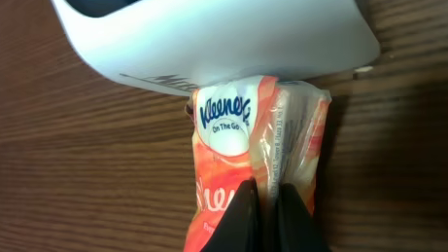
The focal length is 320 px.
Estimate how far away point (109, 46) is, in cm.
8.6
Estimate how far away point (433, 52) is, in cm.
10.6
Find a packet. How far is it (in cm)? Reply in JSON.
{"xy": [258, 115], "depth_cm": 9.1}
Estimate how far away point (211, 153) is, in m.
0.10
